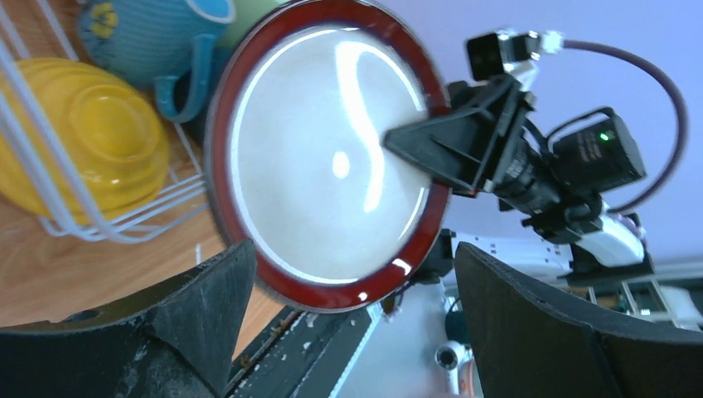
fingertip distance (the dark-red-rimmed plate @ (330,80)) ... 12.3 cm
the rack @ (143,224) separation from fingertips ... 25.7 cm
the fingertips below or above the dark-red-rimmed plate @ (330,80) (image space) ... below
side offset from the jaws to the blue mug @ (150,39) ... left by 15.6 cm
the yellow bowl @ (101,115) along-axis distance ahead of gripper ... 11.3 cm
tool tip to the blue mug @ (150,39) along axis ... 18.3 cm
